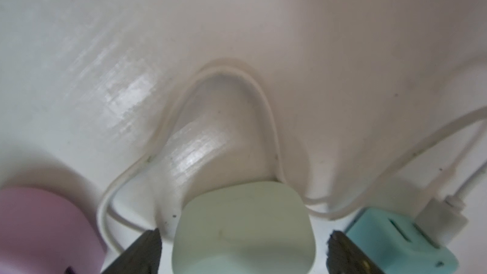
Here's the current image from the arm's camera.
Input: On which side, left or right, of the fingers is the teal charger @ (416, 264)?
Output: right
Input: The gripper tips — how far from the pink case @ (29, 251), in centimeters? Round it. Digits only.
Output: 8
